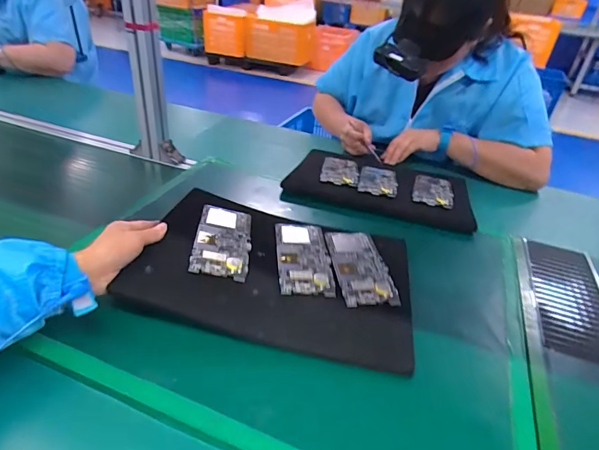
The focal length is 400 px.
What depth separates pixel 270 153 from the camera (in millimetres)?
1109

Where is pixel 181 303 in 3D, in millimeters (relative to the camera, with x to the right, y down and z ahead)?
(-131, 87, 445)

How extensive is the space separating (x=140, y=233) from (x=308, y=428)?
297mm

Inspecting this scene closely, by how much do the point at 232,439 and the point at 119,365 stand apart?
0.142m

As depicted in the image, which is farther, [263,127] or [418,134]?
[263,127]

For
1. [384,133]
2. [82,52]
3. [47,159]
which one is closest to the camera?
[47,159]

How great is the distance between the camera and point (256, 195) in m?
0.736

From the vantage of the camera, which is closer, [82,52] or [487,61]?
[487,61]

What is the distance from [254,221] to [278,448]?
33.5cm

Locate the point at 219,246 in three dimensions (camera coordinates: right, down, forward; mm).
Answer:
(-106, 28, 529)

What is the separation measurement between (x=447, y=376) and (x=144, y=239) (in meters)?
0.385

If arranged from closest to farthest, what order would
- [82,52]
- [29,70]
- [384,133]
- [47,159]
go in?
[47,159]
[384,133]
[29,70]
[82,52]

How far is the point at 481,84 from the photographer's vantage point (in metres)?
0.898

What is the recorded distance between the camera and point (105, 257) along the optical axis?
0.428 m

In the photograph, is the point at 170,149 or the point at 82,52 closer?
the point at 170,149

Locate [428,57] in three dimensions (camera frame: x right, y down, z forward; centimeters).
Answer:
(25.5, -33.1, 79.2)

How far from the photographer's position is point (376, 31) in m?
0.951

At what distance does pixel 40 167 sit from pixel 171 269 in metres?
0.497

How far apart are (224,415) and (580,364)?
41.6 centimetres

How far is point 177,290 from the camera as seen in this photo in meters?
0.457

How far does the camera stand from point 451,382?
422mm

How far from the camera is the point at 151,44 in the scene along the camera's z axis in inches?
27.83

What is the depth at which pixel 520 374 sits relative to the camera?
0.440 m
